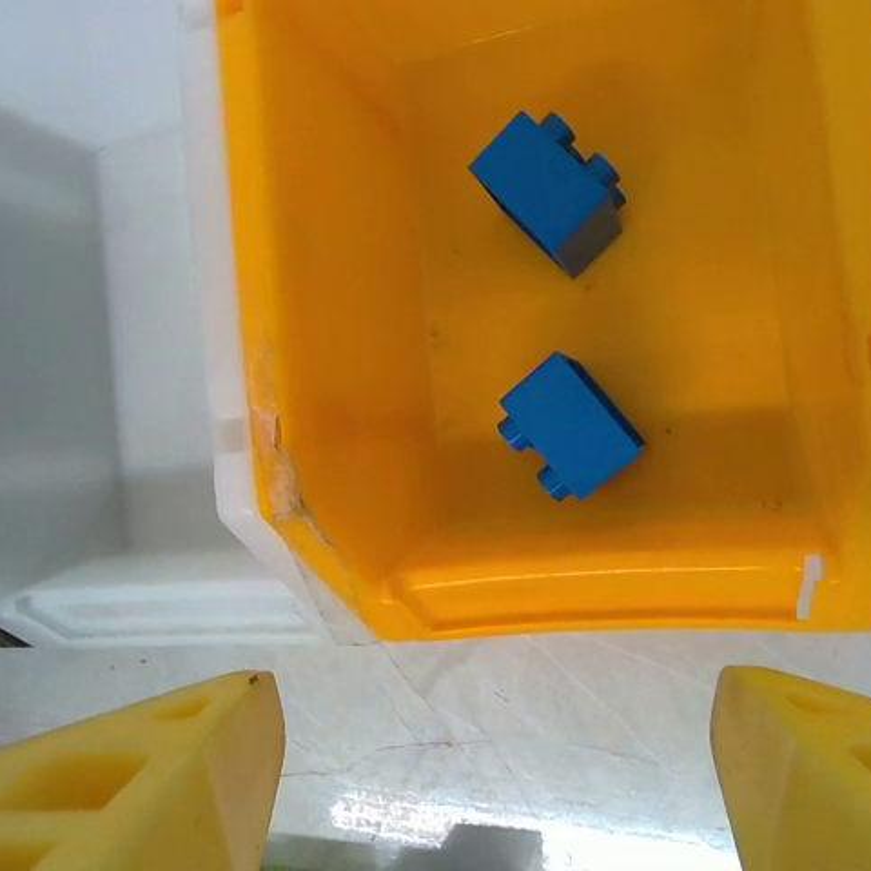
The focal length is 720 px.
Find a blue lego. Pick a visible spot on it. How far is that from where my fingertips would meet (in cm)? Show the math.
Where the fingertips would meet: pixel (494, 706), depth: about 9.3 cm
Blue lego: pixel (561, 198), depth: about 16.9 cm
Forward = object depth - fingertip depth = 16.9 - 9.3 = 7.6 cm
Right of the fingertips: about 1.7 cm
Down from the fingertips: about -9.2 cm
Total distance = sqrt(forward^2 + right^2 + down^2) = sqrt(7.6^2 + 1.7^2 + (-9.2)^2) = 12.1 cm
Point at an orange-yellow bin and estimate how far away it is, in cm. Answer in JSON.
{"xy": [748, 316], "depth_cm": 18.7}
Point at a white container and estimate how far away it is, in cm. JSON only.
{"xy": [66, 521], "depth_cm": 21.8}
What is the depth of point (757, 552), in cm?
14.8
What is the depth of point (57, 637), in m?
0.217
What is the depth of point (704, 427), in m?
0.190
